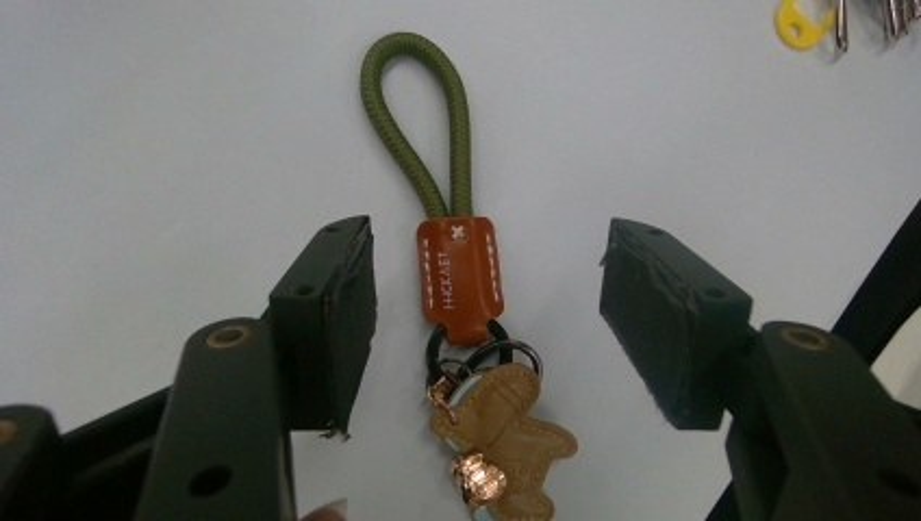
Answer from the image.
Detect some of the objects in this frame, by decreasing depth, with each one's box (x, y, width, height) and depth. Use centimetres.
- yellow plastic key cap: [775, 0, 61, 50]; 19.2 cm
- green rope keychain: [361, 33, 217, 488]; 14.4 cm

